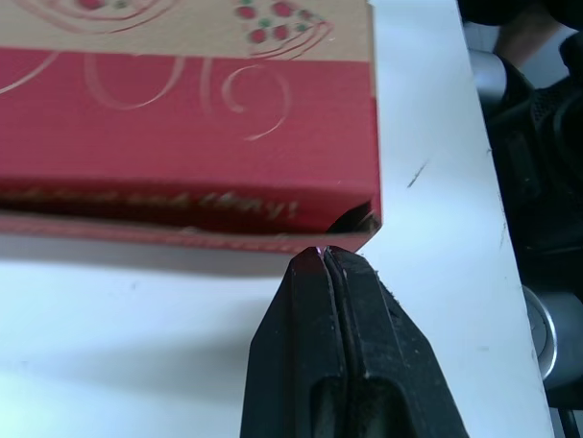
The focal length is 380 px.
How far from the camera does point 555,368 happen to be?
0.273 meters

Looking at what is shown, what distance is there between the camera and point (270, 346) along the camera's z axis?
6.6cm

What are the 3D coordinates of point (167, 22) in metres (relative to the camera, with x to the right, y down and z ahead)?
(-0.042, -0.066, 0.127)

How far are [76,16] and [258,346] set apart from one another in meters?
0.126

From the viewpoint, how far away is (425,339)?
6.7 centimetres

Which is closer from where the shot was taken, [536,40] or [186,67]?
[186,67]

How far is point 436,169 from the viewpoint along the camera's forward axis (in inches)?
6.64

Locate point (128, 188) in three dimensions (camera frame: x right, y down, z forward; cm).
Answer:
(-4.7, -0.9, 10.8)

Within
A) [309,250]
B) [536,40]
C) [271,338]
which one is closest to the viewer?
[271,338]

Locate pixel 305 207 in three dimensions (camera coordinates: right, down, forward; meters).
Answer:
(0.004, -0.003, 0.113)

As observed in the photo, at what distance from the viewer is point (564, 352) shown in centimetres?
27.5

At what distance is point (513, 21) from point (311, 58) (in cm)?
100.8

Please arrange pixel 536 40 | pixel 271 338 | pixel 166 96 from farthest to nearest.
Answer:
pixel 536 40 > pixel 166 96 > pixel 271 338

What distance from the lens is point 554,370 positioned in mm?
273

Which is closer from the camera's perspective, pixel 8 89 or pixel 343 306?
pixel 343 306

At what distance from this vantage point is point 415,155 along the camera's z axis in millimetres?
170

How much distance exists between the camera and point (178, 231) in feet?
0.367

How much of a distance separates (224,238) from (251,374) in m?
0.054

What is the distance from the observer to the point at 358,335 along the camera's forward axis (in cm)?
6.3

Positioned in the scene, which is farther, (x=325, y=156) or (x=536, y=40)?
(x=536, y=40)

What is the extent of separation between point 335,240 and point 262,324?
0.048m

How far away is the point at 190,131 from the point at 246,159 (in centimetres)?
1.9

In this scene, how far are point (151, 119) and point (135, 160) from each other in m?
0.014
